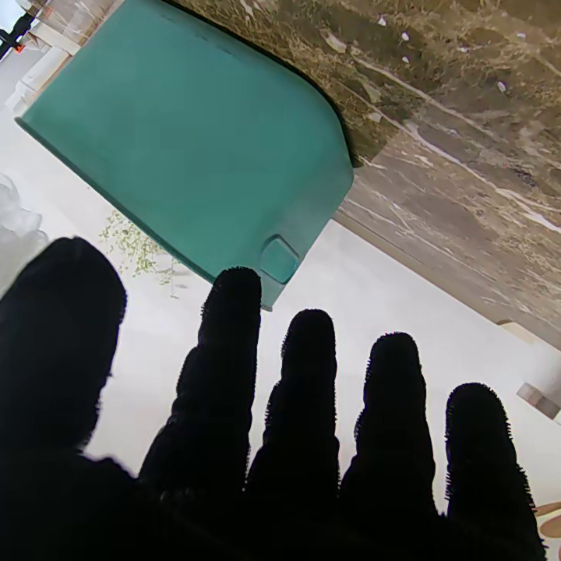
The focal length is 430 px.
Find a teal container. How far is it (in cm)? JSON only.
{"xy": [195, 131], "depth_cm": 28.4}
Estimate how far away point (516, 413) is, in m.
0.514
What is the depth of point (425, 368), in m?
0.562
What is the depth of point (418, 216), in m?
0.382
